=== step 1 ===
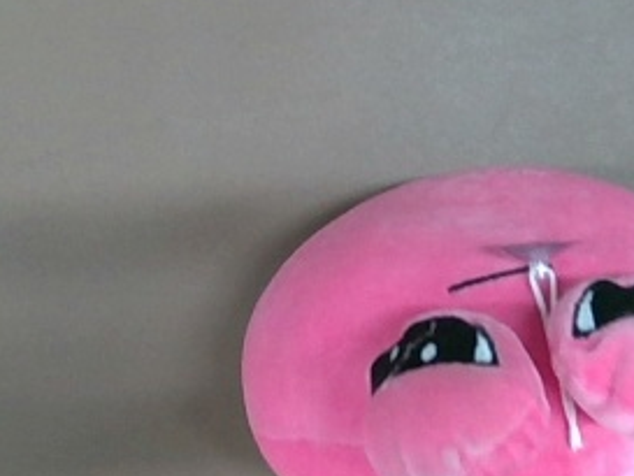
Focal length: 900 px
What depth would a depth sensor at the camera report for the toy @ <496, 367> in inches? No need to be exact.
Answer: Around 9 inches.
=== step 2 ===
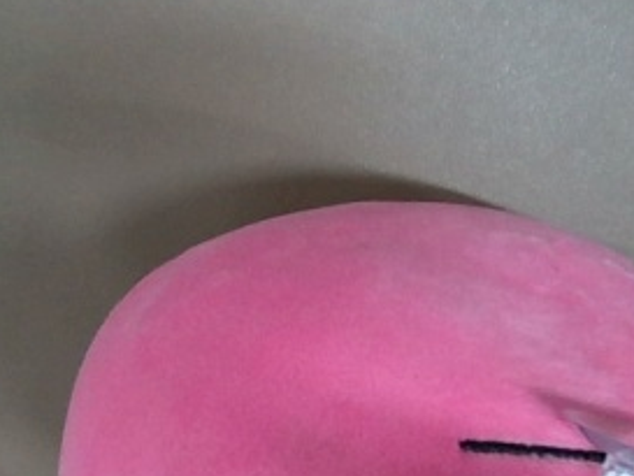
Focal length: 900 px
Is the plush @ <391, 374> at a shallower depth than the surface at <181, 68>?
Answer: Yes
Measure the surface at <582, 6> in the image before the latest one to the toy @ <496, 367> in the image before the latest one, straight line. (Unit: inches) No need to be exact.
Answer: approx 9 inches
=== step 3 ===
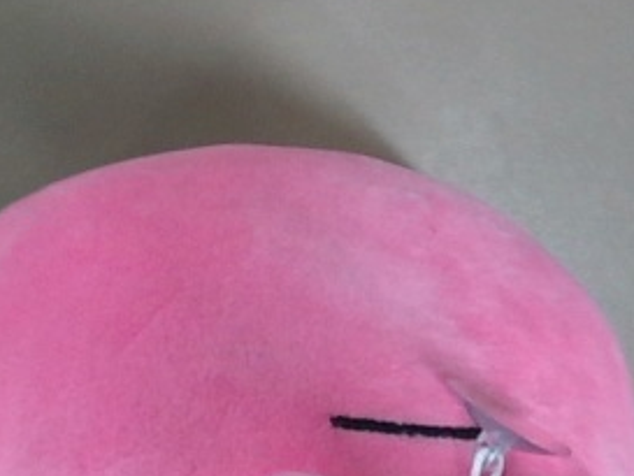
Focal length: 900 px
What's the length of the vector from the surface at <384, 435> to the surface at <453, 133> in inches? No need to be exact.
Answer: Roughly 8 inches in a straight line.
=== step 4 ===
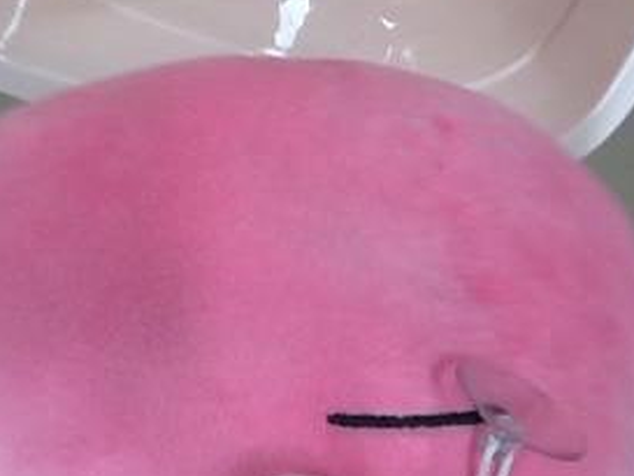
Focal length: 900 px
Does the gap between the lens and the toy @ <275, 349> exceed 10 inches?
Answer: No
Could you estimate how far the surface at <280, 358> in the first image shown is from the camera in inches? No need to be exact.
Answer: 12 inches or so.
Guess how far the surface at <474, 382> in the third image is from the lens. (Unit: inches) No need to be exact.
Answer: Roughly 8 inches from the viewpoint.
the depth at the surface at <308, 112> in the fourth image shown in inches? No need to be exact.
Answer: It's 8 inches away.
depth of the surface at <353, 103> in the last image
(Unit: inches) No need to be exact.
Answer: The camera is 9 inches from the surface at <353, 103> in the last image.
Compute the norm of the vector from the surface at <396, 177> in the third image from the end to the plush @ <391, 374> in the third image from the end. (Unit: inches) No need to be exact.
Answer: Roughly 5 inches in a straight line.
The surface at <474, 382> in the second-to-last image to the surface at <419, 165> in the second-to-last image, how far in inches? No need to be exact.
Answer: I get 7 inches.
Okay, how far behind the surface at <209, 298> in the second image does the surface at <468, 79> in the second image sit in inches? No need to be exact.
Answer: by 3 inches
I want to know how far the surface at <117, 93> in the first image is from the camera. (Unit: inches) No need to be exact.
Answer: Roughly 16 inches.
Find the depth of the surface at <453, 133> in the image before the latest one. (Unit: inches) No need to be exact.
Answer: Approximately 14 inches.
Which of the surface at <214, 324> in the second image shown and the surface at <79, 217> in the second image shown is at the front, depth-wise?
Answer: the surface at <214, 324> in the second image shown
